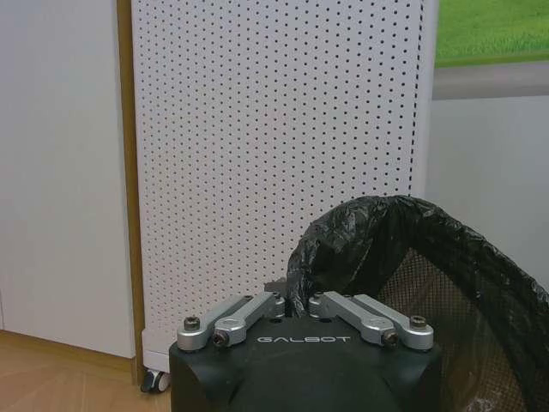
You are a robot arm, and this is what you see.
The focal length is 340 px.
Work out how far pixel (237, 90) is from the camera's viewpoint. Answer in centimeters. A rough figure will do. 59 centimeters or so.
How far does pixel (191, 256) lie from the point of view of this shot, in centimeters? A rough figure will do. Approximately 67 centimeters.
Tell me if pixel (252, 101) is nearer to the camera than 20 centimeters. no
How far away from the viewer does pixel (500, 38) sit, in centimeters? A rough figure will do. The depth is 86 centimeters.
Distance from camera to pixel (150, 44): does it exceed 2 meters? no
